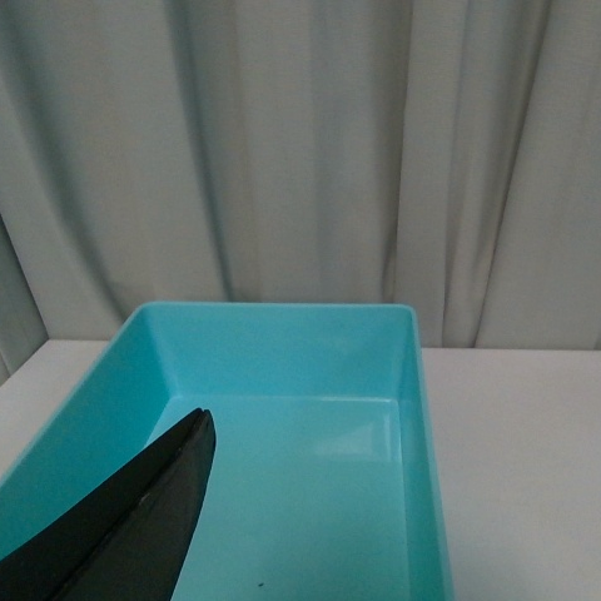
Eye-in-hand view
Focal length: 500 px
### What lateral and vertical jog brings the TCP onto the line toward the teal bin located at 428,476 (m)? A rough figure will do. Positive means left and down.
(-0.03, 0.15)

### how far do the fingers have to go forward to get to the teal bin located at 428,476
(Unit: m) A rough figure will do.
0.11

